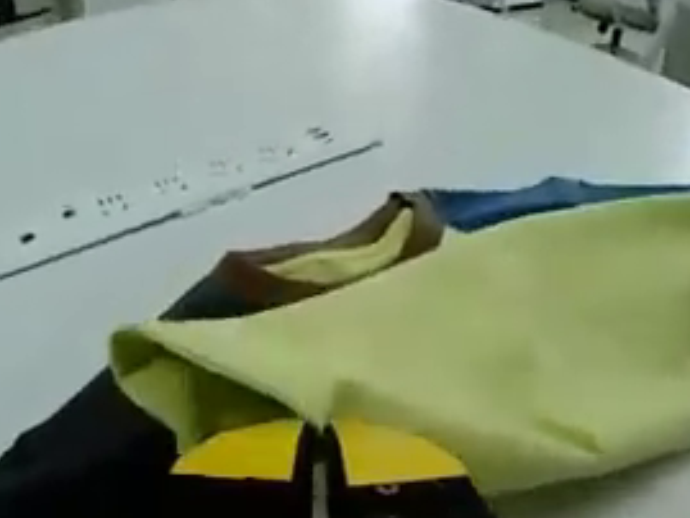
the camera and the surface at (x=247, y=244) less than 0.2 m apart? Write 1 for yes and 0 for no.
0
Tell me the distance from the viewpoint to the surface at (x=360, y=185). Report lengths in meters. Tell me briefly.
The estimated depth of the surface at (x=360, y=185) from the camera is 0.364 m.
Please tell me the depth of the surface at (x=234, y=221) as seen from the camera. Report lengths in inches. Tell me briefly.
The surface at (x=234, y=221) sits 12.9 in from the camera.
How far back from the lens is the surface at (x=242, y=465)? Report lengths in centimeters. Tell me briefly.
In this image, the depth of the surface at (x=242, y=465) is roughly 9.4 cm.
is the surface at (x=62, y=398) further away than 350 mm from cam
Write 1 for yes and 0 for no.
0
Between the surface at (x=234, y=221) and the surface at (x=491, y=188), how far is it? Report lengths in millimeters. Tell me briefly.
The straight-line distance between the surface at (x=491, y=188) and the surface at (x=234, y=221) is 176 mm.
